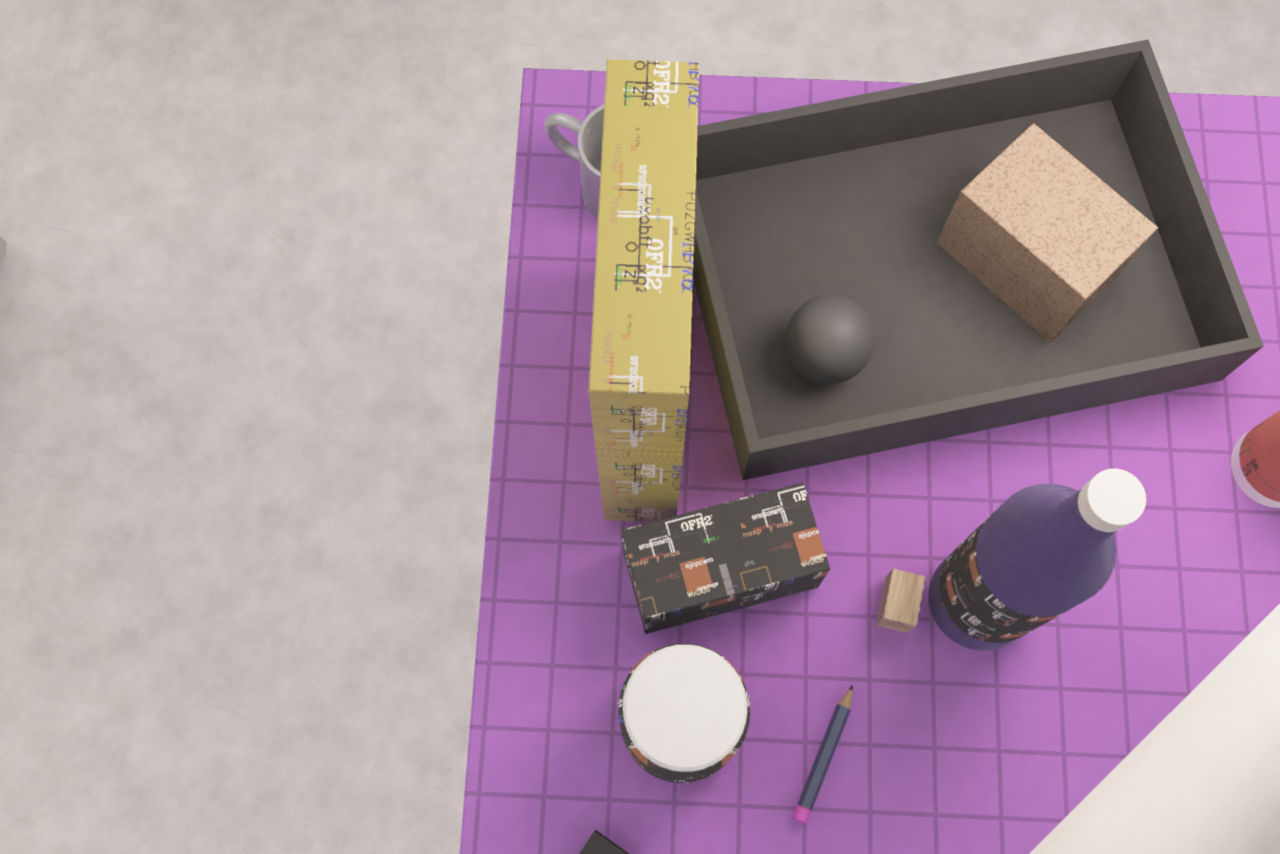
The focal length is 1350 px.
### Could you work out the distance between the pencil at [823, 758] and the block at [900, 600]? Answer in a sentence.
Taking depth into account, the pencil at [823, 758] and the block at [900, 600] are 12.4cm apart.

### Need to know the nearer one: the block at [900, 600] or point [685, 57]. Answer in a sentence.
Of the block at [900, 600] and point [685, 57], nearest the camera position is the block at [900, 600].

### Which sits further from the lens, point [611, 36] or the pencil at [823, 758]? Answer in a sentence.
Comparing the pencil at [823, 758] with point [611, 36], the object at greater depth is point [611, 36].

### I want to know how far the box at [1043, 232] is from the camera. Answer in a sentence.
The distance from the camera to the box at [1043, 232] is 98.0cm.

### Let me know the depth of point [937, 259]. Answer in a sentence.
Along the camera's viewing axis, point [937, 259] is 107.1cm out.

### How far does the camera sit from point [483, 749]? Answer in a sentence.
The range from the camera to point [483, 749] is 96.1cm.

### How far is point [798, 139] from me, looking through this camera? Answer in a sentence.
Point [798, 139] has a depth from the camera of 106.3cm.

